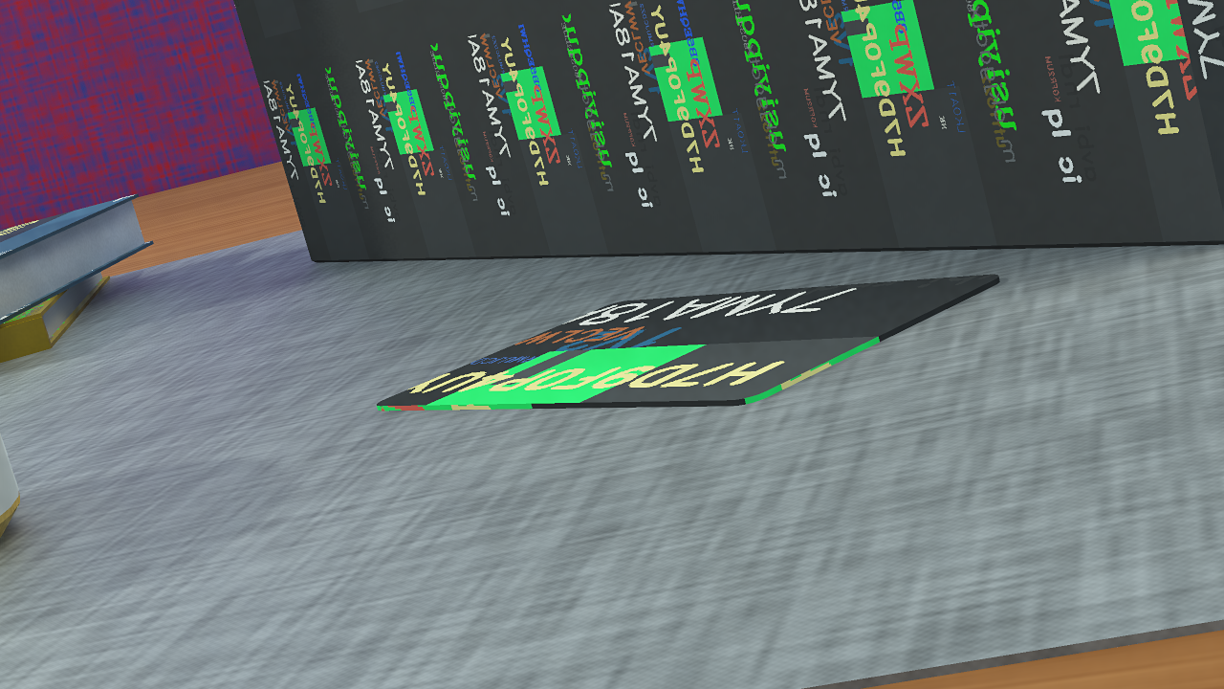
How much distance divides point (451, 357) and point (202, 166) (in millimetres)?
720

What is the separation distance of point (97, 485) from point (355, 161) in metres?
0.192

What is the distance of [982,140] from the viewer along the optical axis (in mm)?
319

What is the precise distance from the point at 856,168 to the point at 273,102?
23.7cm

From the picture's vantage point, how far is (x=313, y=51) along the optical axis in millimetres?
514

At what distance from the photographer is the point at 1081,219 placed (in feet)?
1.007

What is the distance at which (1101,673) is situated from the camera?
159 mm

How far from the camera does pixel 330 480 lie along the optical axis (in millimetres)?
292

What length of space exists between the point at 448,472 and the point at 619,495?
0.135 feet

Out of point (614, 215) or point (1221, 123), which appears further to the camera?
point (614, 215)

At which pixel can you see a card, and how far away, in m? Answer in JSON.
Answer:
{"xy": [690, 348], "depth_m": 0.310}

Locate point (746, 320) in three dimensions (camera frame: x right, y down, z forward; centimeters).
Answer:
(2.0, -0.4, 32.0)

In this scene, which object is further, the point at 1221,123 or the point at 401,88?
the point at 401,88

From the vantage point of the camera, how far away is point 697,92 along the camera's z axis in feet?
1.246

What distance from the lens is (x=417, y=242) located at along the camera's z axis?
19.67 inches

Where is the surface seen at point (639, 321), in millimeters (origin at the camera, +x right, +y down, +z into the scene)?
(4, -4, 343)

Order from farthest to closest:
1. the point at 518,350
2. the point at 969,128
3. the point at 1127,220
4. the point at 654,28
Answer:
the point at 654,28
the point at 518,350
the point at 969,128
the point at 1127,220

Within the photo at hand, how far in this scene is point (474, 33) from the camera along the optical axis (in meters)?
0.443
